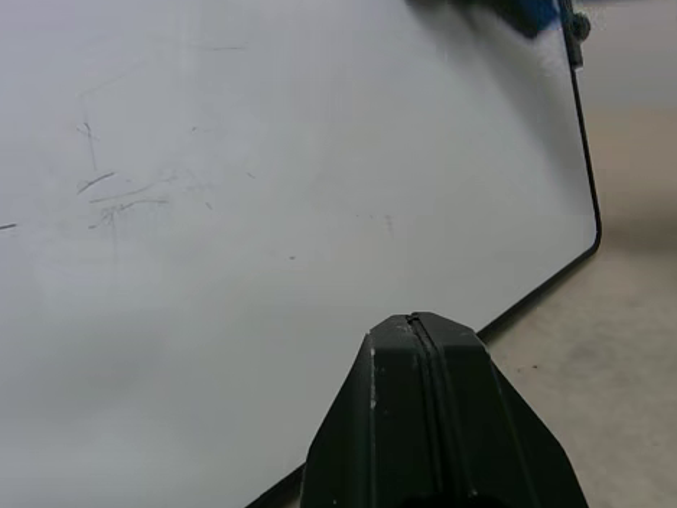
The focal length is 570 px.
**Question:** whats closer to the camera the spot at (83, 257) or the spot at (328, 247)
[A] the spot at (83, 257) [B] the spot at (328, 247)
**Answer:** A

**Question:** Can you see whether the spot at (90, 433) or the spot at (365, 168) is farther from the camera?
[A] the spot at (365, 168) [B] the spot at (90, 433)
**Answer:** A

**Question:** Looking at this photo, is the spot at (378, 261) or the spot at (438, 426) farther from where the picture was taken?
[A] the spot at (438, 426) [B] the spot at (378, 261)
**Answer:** B

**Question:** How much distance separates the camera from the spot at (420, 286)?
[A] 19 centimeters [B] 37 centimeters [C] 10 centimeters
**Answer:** A

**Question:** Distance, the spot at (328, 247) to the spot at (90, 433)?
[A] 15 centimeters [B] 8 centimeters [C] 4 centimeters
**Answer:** B

